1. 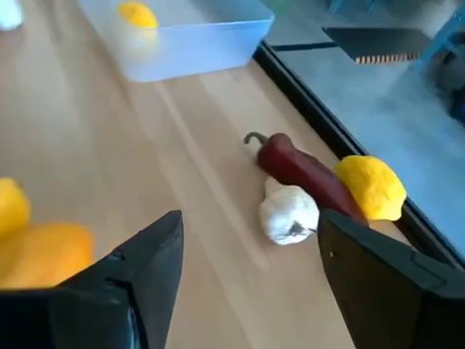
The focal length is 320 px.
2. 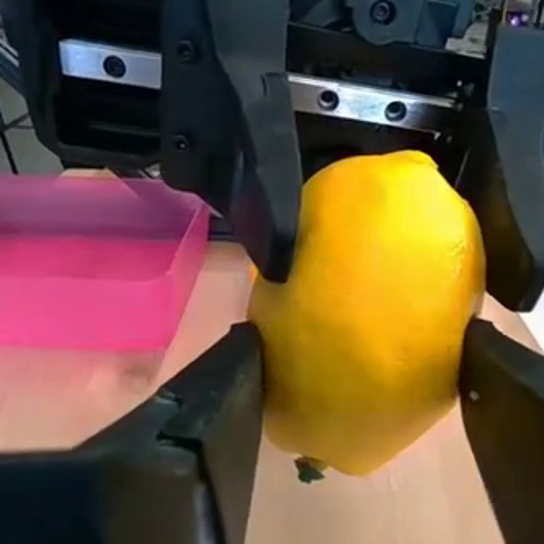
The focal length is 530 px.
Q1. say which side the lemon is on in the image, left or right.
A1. Right

